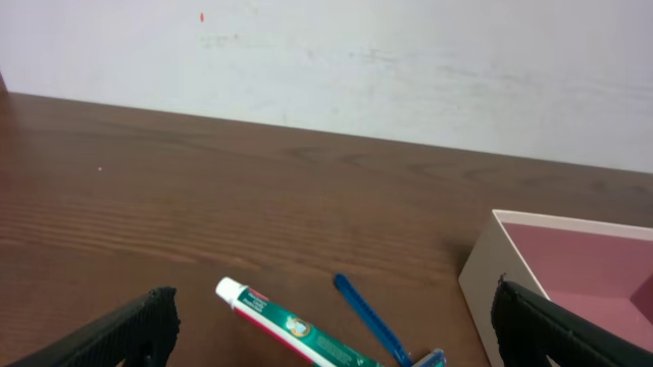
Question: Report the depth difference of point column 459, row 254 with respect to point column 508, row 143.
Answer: -24.6 cm

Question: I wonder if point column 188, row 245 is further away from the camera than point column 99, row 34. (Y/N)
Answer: N

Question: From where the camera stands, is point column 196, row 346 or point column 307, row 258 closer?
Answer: Point column 196, row 346

